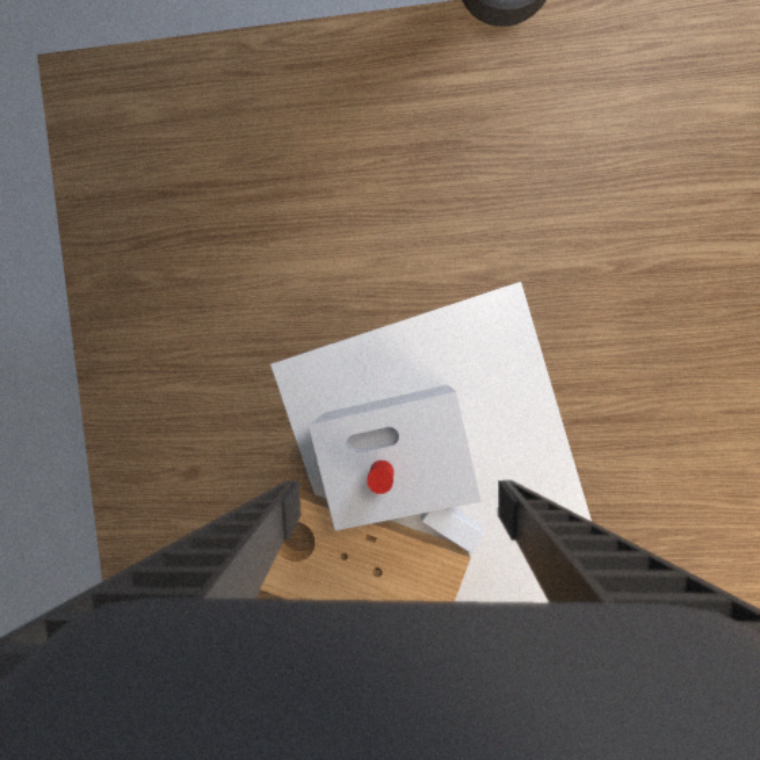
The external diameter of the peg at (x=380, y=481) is 2 cm.
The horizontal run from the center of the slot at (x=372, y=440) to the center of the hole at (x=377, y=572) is 15 cm.
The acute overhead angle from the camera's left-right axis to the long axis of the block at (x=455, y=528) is 32°.
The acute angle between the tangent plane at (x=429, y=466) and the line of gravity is 90°.
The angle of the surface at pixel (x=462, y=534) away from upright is 90°.
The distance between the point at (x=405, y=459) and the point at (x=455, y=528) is 11 cm.
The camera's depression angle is 84°.
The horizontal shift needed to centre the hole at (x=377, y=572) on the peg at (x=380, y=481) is 12 cm.
